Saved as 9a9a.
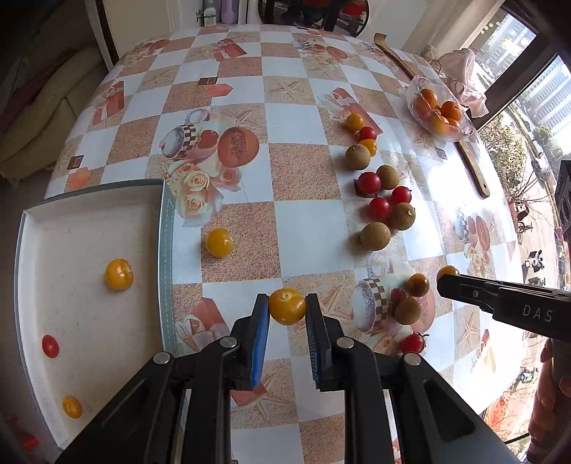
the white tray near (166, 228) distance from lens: 0.148 m
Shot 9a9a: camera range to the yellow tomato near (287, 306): 0.109 m
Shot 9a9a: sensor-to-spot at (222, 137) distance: 0.200 m
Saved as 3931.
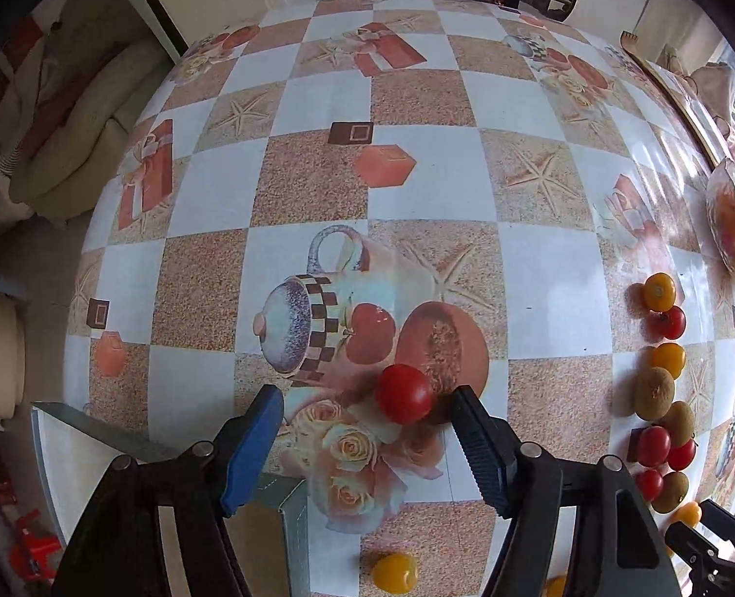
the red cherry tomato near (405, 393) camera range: 0.106 m
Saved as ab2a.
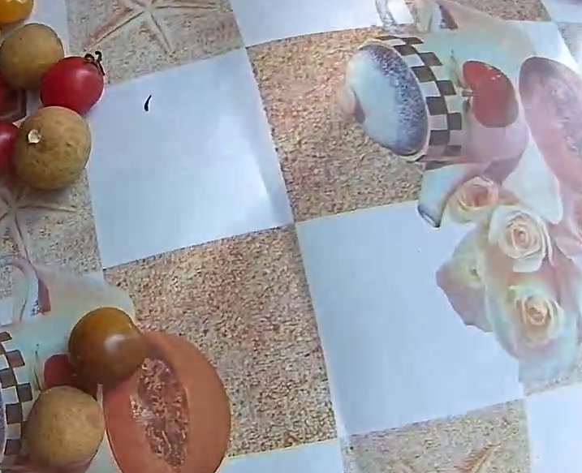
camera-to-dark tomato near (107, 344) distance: 0.130 m
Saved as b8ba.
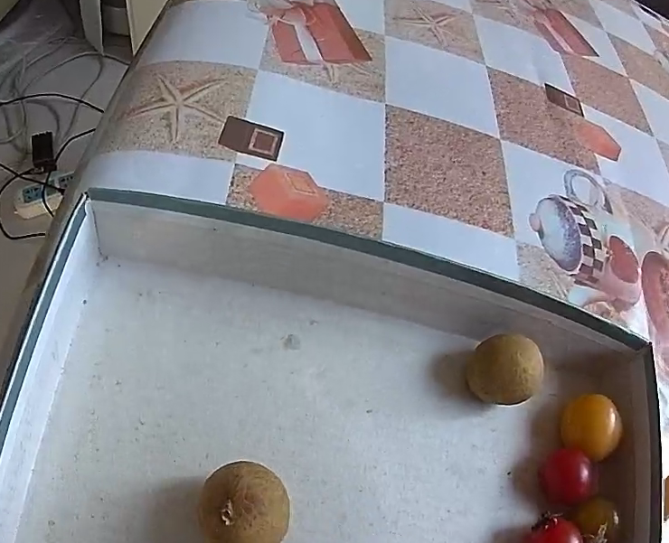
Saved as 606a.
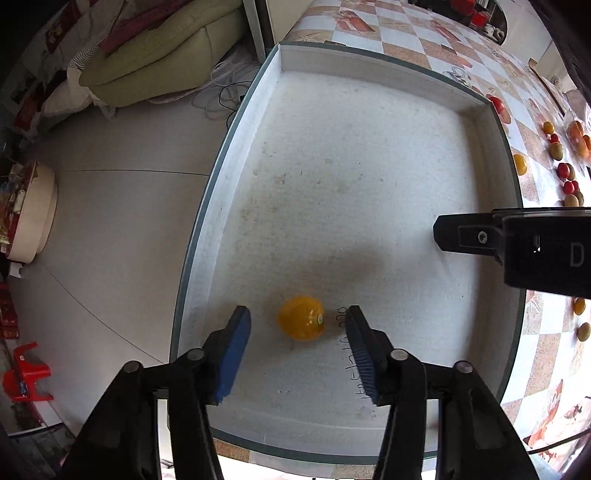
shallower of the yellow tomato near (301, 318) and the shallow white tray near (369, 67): The yellow tomato
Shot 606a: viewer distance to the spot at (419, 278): 0.128 m
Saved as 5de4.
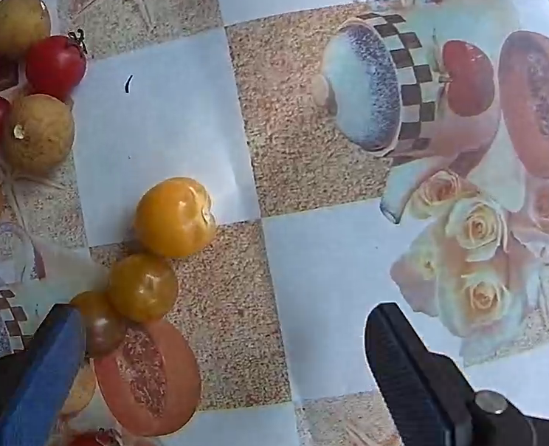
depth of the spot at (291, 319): 0.152 m
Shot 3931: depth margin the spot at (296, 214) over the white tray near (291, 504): 0.056 m
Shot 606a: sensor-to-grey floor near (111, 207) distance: 0.830 m
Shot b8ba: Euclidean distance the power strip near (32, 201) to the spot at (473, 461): 0.879 m
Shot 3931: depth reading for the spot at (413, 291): 0.132 m
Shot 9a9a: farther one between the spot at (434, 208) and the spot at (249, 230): The spot at (434, 208)
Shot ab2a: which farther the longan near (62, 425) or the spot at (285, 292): The spot at (285, 292)
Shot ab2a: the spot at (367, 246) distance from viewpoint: 0.153 m
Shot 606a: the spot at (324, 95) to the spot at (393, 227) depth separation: 0.024 m
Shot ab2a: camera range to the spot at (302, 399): 0.143 m
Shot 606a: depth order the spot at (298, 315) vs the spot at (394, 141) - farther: The spot at (394, 141)
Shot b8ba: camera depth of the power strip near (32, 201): 0.841 m
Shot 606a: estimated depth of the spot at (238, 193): 0.146 m
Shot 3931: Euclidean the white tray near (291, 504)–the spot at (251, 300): 0.095 m
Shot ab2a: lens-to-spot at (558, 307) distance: 0.148 m
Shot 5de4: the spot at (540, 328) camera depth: 0.146 m
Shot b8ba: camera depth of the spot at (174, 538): 0.144 m
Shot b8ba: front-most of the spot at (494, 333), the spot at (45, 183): The spot at (494, 333)
